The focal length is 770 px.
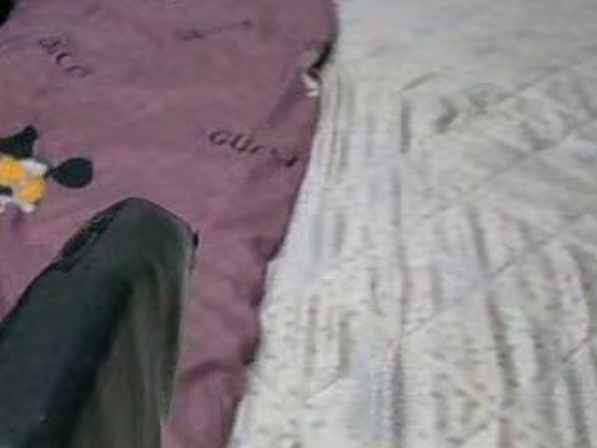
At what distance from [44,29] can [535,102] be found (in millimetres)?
608

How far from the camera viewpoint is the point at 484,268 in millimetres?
641

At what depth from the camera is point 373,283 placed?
635mm

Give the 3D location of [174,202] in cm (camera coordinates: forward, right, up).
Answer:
(69.3, -11.1, 1.9)

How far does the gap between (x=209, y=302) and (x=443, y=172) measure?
0.29 m

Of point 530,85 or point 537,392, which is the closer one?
point 537,392

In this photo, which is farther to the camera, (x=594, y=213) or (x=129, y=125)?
(x=129, y=125)

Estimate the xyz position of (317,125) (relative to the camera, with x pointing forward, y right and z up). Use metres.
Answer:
(0.831, 0.020, 0.107)

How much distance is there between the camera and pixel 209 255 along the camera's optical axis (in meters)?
0.63

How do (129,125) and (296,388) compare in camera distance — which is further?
(129,125)

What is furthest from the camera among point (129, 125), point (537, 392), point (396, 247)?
point (129, 125)

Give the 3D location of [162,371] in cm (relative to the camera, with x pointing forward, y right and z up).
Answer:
(8.9, -1.5, -1.7)

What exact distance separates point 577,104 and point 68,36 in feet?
2.01

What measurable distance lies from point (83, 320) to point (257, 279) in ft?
1.80

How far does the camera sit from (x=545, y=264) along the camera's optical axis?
64.0 cm

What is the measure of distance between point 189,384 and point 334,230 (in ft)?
0.74

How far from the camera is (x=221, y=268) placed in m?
0.62

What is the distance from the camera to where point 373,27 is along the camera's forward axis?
3.335 feet

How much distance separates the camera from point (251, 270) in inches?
24.39

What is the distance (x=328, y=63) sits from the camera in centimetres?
94.5

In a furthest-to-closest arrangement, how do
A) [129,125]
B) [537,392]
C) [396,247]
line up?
[129,125] > [396,247] > [537,392]

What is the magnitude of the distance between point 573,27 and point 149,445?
1027 mm

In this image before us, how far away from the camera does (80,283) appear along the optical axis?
0.07 meters
